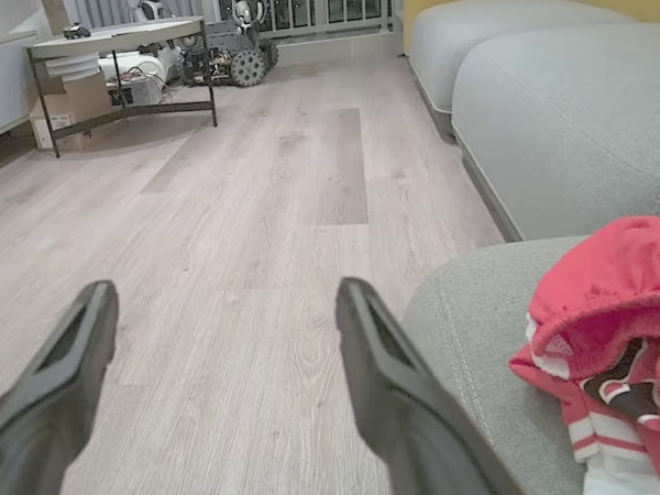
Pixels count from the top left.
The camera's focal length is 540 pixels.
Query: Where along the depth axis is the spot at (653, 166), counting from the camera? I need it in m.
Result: 0.724 metres
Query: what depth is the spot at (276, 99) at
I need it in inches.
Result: 107.7 inches
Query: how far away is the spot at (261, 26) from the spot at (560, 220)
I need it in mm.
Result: 3121 millimetres
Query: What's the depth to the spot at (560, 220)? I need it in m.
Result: 0.860 metres
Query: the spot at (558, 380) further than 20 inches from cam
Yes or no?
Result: no
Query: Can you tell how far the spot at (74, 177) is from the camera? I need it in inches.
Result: 74.5 inches
